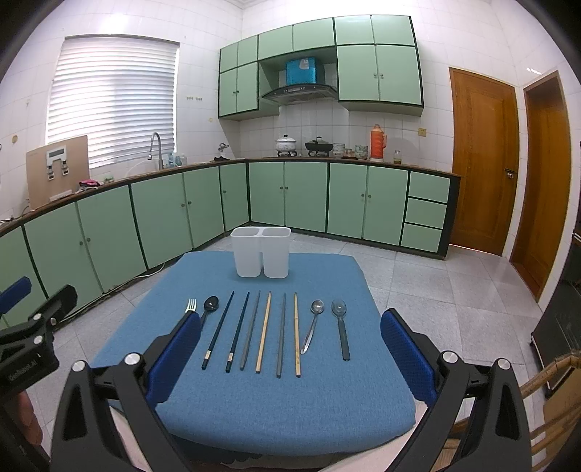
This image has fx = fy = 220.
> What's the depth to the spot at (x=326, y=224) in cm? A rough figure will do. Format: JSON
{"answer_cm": 216}
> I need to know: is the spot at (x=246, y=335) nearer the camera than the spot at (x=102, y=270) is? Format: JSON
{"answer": true}
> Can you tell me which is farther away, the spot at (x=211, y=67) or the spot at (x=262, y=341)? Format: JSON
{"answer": "spot at (x=211, y=67)"}
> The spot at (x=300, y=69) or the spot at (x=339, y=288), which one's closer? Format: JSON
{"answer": "spot at (x=339, y=288)"}
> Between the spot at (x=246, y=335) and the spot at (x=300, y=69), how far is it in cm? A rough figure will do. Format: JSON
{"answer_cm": 256}
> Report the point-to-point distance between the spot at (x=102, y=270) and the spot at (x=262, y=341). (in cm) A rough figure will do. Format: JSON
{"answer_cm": 147}
